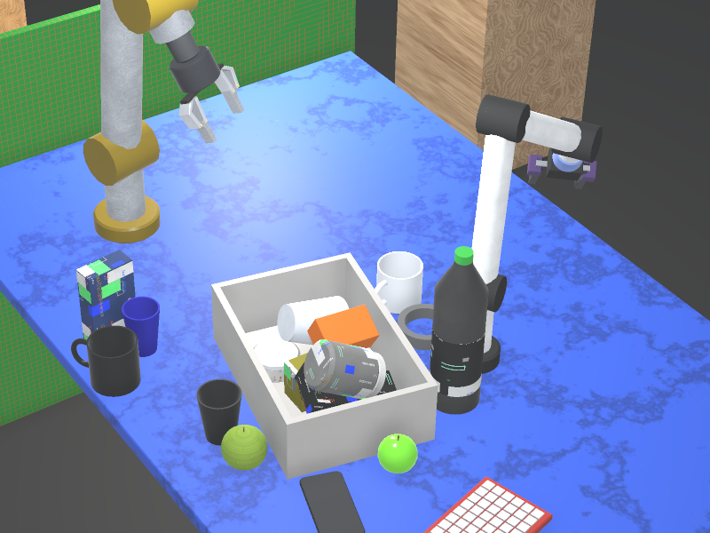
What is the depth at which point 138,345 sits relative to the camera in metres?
2.803

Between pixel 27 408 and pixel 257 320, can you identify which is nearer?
pixel 257 320

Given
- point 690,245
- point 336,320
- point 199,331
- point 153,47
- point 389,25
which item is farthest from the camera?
point 389,25

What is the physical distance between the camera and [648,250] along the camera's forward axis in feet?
14.079

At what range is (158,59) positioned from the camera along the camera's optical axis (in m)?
3.447

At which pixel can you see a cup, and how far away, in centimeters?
(143, 322), 284.1 centimeters

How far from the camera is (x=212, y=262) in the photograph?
3.118 meters

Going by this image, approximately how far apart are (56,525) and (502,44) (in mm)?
1705

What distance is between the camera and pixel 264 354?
285.3cm

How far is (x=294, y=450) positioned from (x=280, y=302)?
38.4cm

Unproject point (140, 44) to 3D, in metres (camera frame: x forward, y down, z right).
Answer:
(2.929, -0.392, -0.379)

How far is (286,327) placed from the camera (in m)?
2.858

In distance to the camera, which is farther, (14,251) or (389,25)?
(389,25)

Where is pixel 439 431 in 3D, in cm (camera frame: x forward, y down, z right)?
(276.3, 27.5, 14.1)

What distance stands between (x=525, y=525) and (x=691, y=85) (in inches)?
104.76

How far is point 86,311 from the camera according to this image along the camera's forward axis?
2.863 metres

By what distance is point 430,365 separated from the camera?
9.106ft

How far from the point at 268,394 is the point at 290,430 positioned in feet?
0.282

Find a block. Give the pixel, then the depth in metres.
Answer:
[345, 328], 2.771 metres
